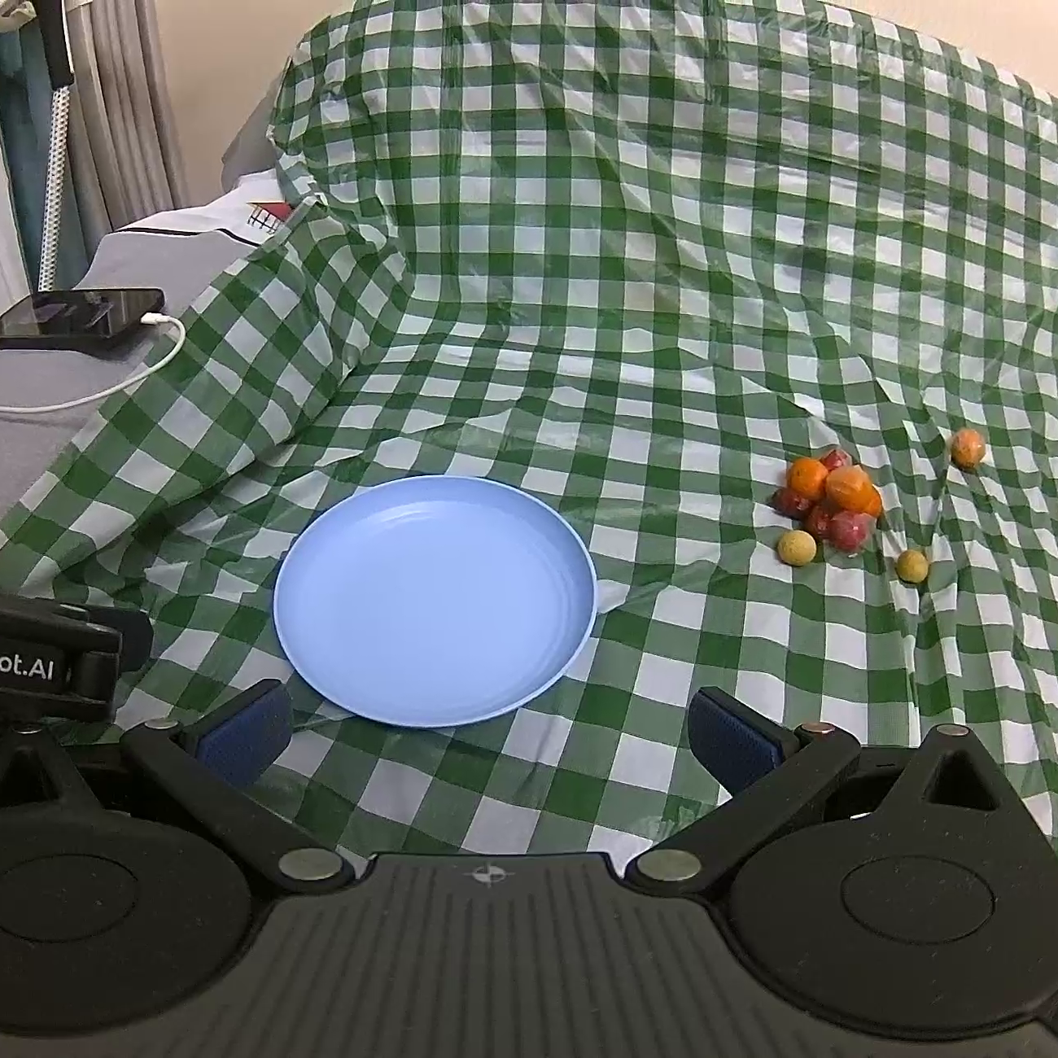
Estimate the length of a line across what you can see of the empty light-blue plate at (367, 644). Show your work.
Actual size ≈ 19.7 cm
Edges: (272, 602), (598, 602)
Size in pixels = 598 − 272 = 326 px
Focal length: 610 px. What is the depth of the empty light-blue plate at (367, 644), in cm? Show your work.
Distance from the camera = focal length × actual size / size in pixels = 610 × 19.7 / 326 = 36.9 cm
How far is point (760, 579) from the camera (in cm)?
39.3
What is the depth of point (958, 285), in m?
0.498
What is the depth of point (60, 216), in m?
0.615
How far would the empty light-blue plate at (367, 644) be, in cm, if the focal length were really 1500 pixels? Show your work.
Distance from the camera = focal length × actual size / size in pixels = 1500 × 19.7 / 326 = 90.6 cm
